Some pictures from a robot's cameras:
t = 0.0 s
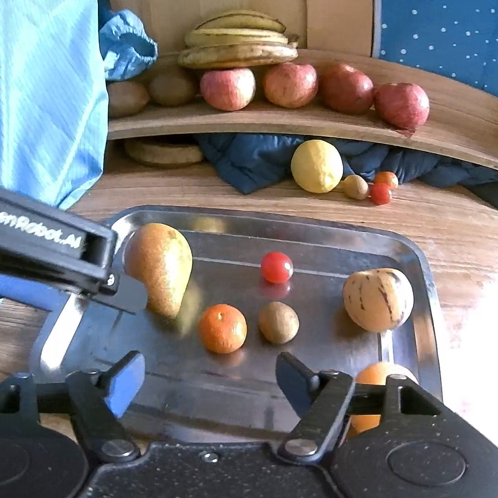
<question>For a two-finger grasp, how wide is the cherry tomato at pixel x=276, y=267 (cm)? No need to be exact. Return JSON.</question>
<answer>{"answer_cm": 3}</answer>
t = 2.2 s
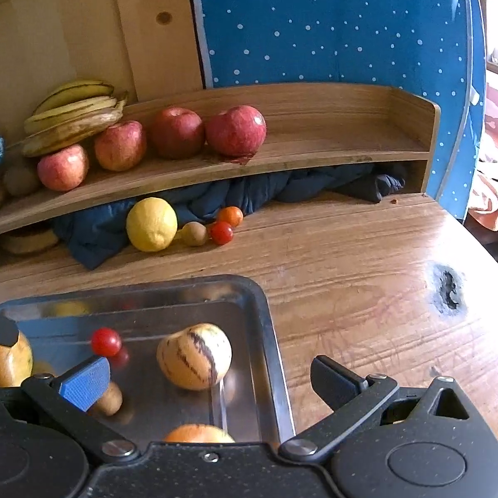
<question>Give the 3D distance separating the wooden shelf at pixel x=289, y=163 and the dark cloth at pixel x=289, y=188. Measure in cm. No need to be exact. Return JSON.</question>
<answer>{"answer_cm": 4}</answer>
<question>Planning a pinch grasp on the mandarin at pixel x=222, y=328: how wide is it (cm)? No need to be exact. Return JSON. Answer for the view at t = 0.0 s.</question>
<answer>{"answer_cm": 3}</answer>
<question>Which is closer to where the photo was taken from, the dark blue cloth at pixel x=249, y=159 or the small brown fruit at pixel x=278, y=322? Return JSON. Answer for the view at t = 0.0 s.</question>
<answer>{"answer": "small brown fruit"}</answer>
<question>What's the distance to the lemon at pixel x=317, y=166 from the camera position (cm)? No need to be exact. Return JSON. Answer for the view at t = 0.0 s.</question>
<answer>{"answer_cm": 29}</answer>
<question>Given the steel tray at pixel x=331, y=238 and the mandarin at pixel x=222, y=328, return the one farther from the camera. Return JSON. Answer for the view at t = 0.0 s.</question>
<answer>{"answer": "steel tray"}</answer>
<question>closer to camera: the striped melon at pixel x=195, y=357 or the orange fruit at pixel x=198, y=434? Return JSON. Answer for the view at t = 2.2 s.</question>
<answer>{"answer": "orange fruit"}</answer>
